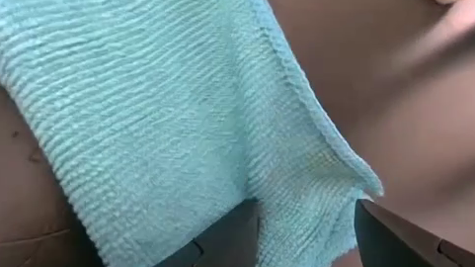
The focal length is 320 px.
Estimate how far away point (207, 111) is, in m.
0.115
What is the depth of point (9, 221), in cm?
8.3
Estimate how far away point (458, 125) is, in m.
0.225
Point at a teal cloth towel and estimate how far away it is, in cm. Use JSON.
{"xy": [144, 67], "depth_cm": 10.6}
